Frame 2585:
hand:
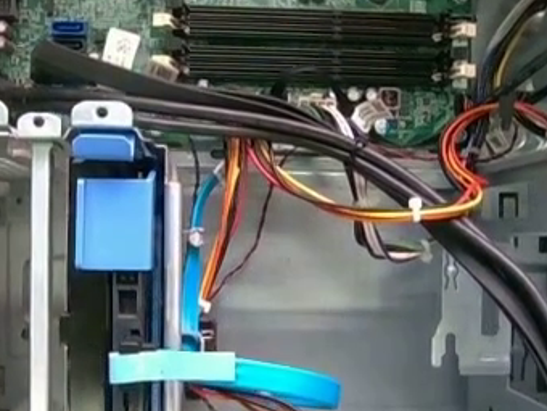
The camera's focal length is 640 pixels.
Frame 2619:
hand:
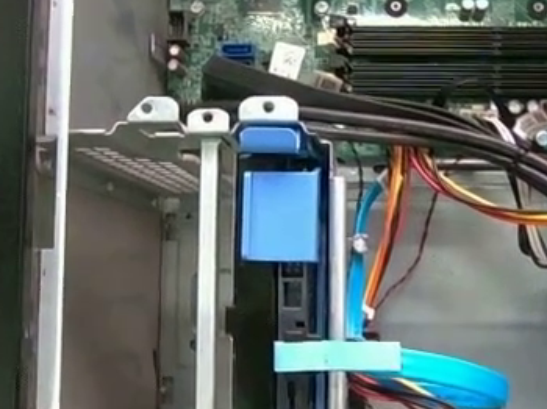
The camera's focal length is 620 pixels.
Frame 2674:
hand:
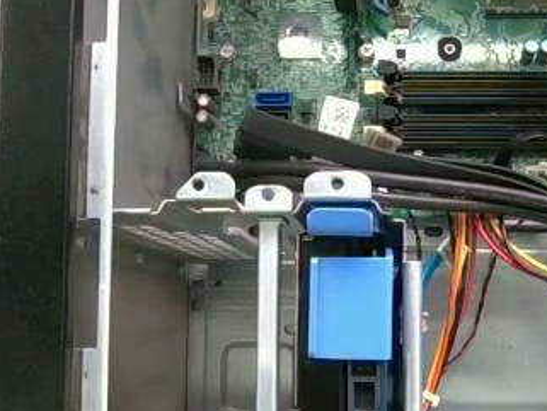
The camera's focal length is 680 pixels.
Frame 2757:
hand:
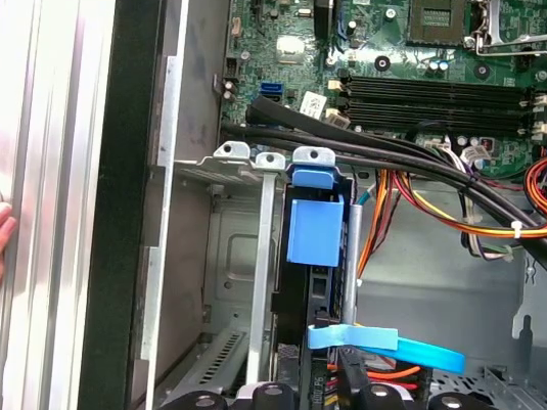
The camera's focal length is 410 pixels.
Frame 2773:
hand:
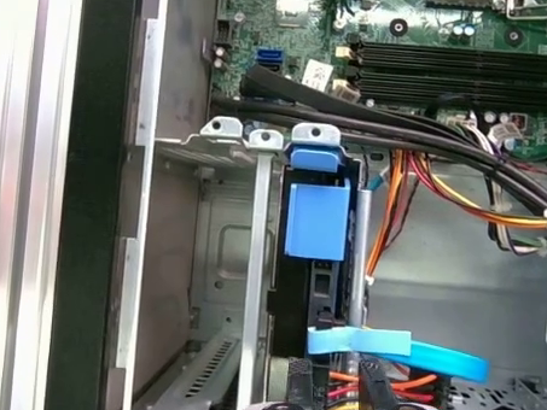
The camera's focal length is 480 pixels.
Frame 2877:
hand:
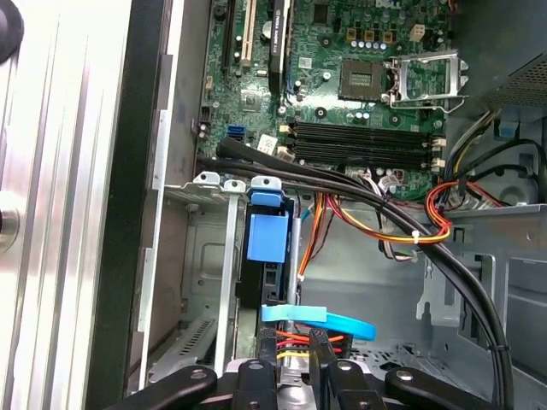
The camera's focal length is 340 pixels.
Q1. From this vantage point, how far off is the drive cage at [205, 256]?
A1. roughly 34.4 centimetres

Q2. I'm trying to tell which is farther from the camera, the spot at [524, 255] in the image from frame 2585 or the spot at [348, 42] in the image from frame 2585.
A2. the spot at [348, 42] in the image from frame 2585

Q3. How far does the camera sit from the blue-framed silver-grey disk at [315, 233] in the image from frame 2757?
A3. roughly 16.5 centimetres

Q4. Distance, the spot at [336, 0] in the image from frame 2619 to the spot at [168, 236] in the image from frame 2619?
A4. roughly 15.5 centimetres

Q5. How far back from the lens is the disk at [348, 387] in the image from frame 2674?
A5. roughly 17.0 centimetres

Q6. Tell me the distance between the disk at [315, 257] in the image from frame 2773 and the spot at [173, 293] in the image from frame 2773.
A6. roughly 14.2 centimetres

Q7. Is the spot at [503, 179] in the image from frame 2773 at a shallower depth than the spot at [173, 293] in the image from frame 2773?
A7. yes

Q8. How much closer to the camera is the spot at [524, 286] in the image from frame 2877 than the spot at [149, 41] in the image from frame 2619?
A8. 10.5 centimetres

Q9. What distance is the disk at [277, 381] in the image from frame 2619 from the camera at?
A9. roughly 18.0 centimetres

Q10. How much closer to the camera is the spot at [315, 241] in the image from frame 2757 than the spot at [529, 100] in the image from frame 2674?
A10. 13.8 centimetres

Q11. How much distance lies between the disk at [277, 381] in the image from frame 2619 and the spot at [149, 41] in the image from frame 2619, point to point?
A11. roughly 20.1 centimetres

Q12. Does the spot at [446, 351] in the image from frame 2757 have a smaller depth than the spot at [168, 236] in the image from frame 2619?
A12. yes

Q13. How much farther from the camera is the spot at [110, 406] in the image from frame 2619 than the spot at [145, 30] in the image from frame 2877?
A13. 7.7 centimetres

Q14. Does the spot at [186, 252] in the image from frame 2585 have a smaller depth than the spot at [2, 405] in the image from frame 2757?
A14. yes

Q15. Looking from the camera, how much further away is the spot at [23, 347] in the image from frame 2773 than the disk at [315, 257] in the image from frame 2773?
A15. roughly 17.8 centimetres

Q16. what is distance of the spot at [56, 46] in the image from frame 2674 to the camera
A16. roughly 17.4 centimetres

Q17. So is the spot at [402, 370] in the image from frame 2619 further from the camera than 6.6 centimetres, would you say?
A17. yes

